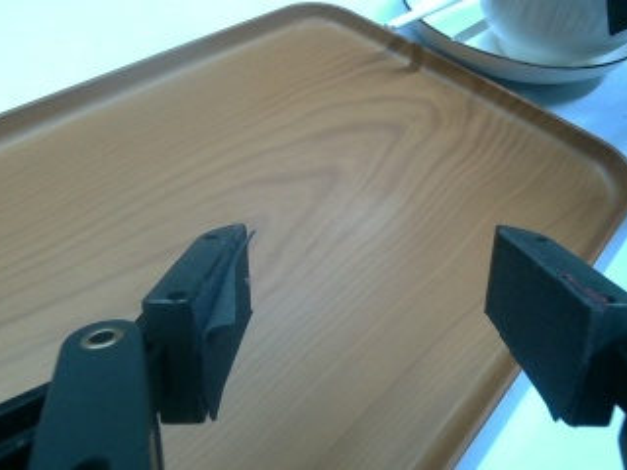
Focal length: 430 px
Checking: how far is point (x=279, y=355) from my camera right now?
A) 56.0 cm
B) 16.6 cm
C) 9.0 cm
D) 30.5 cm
B)

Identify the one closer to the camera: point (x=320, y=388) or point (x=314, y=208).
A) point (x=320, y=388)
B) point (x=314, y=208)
A)

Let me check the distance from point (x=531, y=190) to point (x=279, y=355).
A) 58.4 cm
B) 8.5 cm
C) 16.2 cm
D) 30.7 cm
C)

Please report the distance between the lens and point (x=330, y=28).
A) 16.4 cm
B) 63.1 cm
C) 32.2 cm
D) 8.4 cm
C)

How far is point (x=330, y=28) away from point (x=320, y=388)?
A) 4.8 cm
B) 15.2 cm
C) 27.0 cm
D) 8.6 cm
C)

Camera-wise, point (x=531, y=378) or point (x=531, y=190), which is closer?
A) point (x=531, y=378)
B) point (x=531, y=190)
A)

